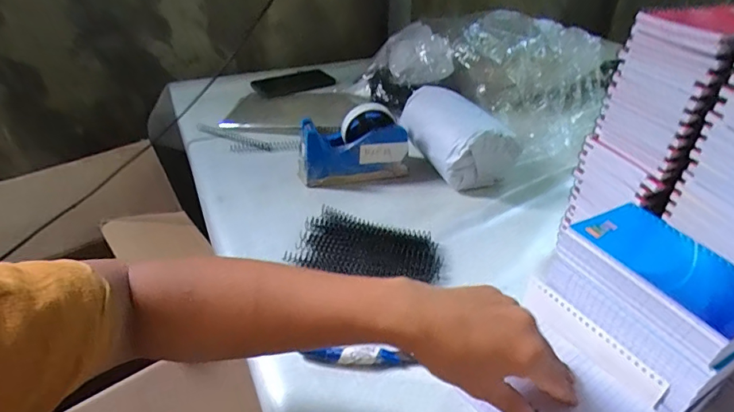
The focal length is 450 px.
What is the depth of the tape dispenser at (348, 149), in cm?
65.5
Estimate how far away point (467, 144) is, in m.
0.65
